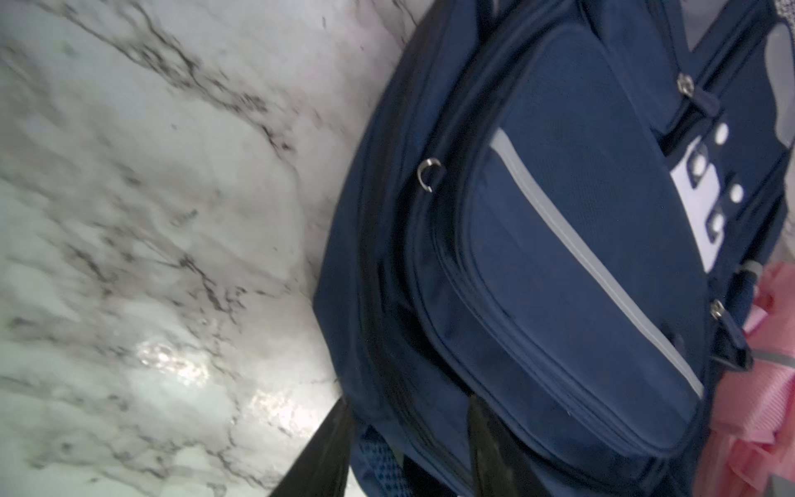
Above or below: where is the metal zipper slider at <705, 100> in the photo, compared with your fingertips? Above
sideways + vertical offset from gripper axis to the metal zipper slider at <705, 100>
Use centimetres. 20.2cm to the right / 8.8cm up
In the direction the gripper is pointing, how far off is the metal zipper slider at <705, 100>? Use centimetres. Approx. 14.4cm
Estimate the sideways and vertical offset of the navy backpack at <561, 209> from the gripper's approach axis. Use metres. 0.074m to the right / 0.045m up
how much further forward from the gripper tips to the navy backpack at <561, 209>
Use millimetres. Approx. 61mm
